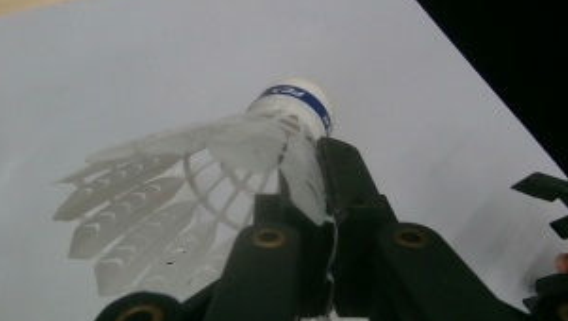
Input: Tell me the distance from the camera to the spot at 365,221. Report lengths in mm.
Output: 78
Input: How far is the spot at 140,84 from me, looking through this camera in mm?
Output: 344
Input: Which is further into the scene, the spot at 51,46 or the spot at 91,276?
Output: spot at 51,46
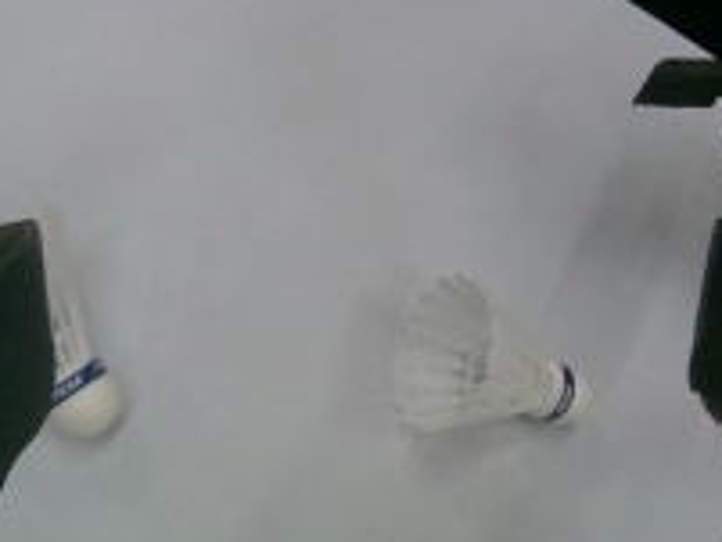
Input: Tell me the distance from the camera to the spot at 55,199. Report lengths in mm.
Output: 321
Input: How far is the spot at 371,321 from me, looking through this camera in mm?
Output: 347
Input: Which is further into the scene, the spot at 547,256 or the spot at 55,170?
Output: spot at 547,256
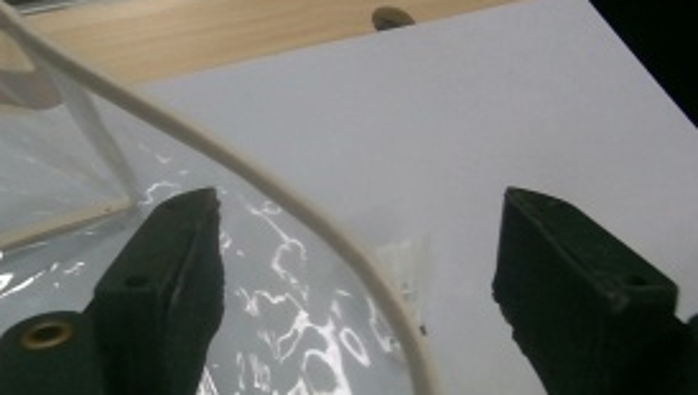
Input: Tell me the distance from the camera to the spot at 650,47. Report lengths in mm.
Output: 1059
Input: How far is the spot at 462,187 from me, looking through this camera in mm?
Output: 455
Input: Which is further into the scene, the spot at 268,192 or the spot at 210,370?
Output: spot at 210,370
